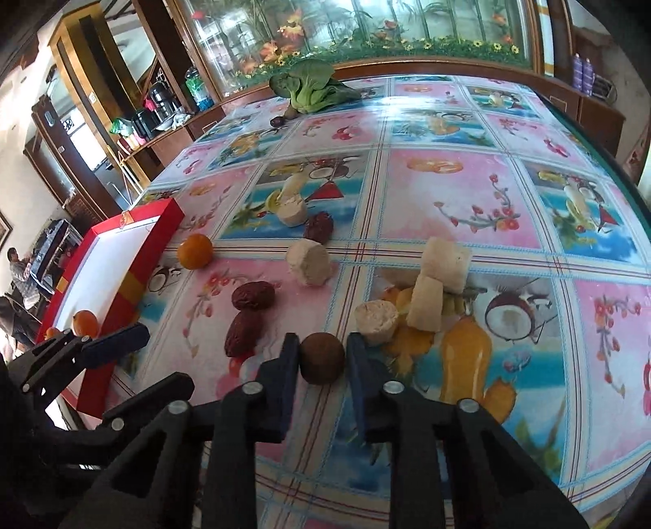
Can you tell how far the round brown fruit located at (322, 358) is from the camera (m)? 0.108 metres
Can you tell how far the tray located at (134, 281) is from the camera (m)? 0.189 metres
Can you tell how far pixel (419, 252) is from the camera (m)? 0.147 metres
Can you tell how far the tablecloth located at (448, 195) is from the camera (m)? 0.169 metres
Can you tell how far pixel (211, 122) is from the camera (m)? 1.154 metres
Can you tell how far the leafy green vegetable located at (311, 88) is from the camera (m)? 0.327 metres
